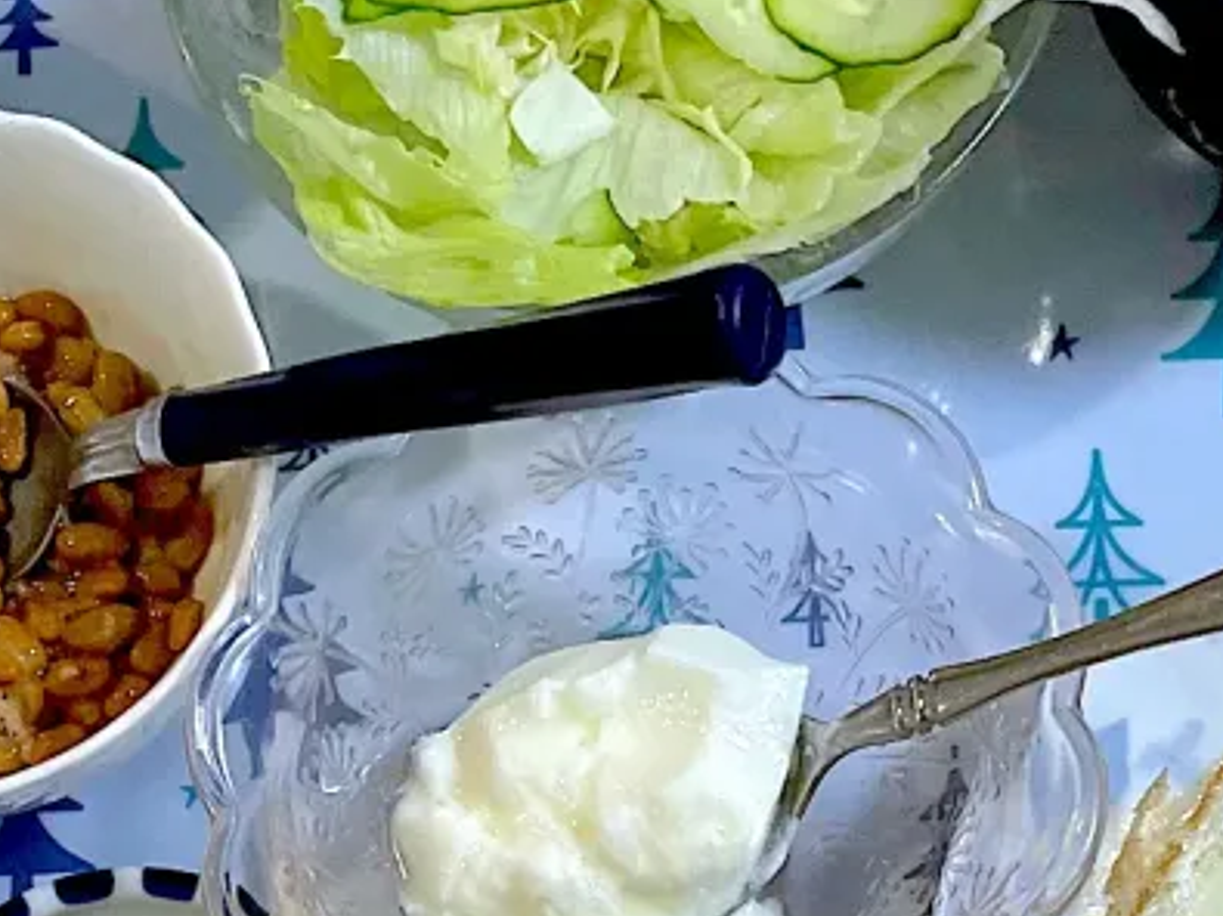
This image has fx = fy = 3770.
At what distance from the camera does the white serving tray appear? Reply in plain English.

Around 0.621m.

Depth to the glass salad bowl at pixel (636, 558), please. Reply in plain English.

0.593m or so.

